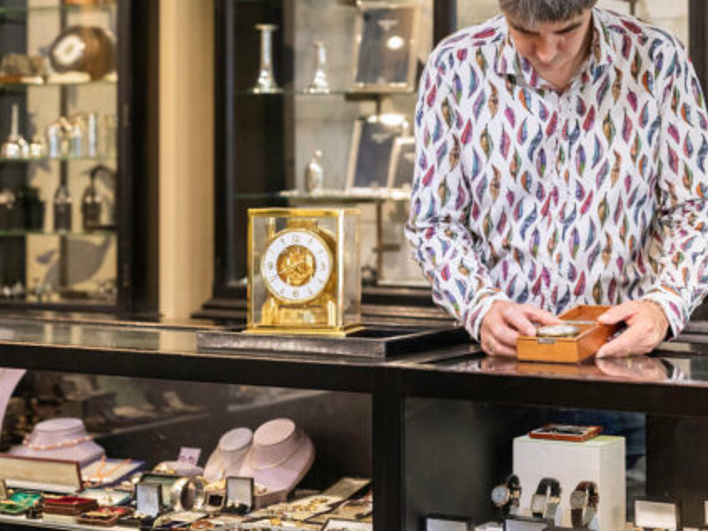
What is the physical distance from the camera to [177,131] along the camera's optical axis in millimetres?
4580

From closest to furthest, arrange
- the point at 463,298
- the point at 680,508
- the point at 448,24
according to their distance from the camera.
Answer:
the point at 680,508
the point at 463,298
the point at 448,24

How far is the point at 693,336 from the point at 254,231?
6.21ft

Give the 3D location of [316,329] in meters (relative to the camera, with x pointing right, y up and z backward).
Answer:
(-0.05, -0.09, -2.20)

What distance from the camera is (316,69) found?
14.8 feet

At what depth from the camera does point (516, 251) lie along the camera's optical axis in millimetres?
2422

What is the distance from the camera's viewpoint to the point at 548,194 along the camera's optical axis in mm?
2386

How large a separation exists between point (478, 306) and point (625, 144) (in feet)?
1.21

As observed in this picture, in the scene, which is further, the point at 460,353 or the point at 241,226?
the point at 241,226

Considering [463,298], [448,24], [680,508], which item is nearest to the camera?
[680,508]

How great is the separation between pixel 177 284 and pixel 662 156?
8.09 feet

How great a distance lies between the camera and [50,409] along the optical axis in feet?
8.24

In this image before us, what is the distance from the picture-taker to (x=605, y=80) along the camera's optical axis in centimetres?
234

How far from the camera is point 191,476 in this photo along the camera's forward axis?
233cm

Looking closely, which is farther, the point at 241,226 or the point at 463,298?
the point at 241,226

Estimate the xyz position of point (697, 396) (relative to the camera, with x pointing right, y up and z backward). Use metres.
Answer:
(0.40, -0.15, -1.78)

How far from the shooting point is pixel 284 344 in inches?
86.2

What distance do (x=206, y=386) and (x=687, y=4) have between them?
2094 mm

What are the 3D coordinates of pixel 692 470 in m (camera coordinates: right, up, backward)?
(0.42, -0.26, -1.90)

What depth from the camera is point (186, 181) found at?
4612mm

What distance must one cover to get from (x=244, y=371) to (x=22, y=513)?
50 cm

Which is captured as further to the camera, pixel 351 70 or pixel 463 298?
pixel 351 70

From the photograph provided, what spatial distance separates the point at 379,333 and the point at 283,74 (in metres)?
2.41
